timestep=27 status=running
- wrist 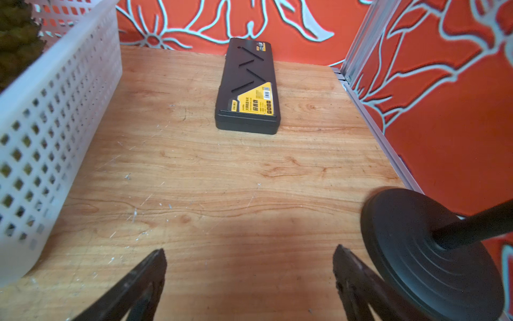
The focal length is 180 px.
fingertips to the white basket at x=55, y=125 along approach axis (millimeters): 71
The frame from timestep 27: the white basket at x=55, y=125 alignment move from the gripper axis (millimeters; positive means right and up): (-153, 46)
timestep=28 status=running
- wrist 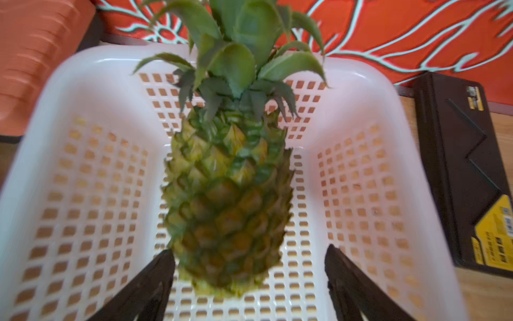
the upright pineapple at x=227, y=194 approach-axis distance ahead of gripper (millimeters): 14
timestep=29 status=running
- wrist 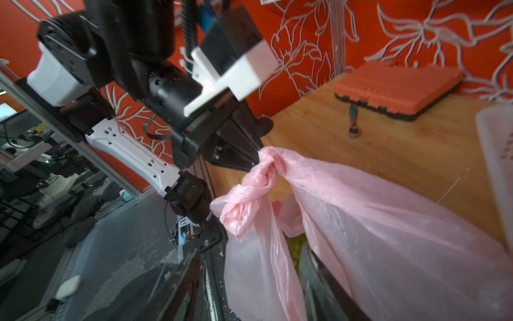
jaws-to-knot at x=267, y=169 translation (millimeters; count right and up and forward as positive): (13, 9, 73)
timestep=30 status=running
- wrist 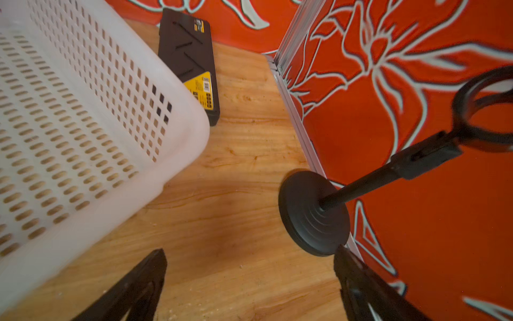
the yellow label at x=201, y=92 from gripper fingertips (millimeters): 236
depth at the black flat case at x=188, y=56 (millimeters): 298
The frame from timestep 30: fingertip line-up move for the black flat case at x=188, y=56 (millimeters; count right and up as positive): (-107, 94)
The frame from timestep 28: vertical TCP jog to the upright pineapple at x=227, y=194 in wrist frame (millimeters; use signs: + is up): 29
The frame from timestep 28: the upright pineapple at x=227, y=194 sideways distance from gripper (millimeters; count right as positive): -13
